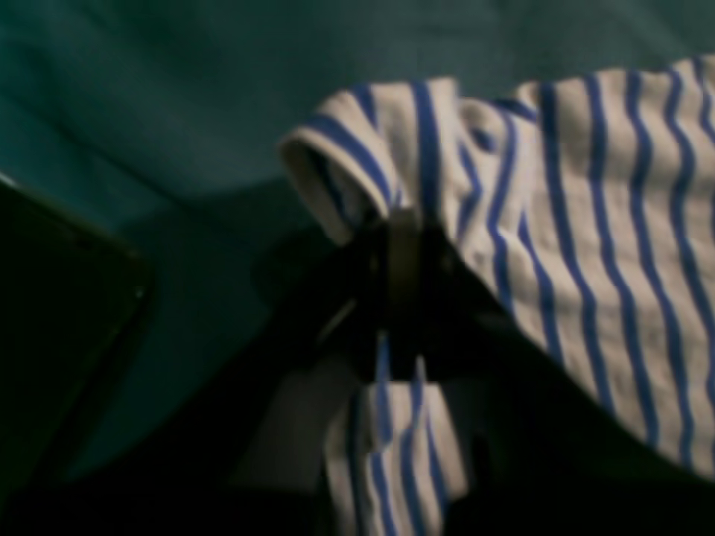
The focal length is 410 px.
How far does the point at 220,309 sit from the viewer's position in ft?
0.559

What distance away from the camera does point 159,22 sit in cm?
15.3

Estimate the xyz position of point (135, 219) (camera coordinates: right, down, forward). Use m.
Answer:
(-0.084, -0.019, 0.165)

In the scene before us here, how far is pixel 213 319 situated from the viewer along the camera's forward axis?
0.561ft

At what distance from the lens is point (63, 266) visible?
0.534ft

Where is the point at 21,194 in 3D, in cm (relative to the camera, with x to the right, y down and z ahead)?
(-12.0, -2.6, 15.8)

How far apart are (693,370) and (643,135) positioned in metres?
0.109

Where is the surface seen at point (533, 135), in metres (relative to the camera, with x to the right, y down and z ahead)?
(0.070, -0.053, 0.154)

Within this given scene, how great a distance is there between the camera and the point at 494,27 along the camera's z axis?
15.2 centimetres

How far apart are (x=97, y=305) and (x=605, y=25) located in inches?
8.95

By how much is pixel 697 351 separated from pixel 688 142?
3.64 inches

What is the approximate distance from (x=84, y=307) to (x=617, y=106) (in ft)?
0.726

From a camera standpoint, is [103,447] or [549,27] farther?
[103,447]

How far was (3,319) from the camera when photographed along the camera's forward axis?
0.166 metres

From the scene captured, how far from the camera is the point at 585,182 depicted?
156 millimetres

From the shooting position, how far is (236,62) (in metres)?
0.155

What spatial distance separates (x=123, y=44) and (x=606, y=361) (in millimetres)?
227

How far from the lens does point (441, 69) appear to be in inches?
6.08
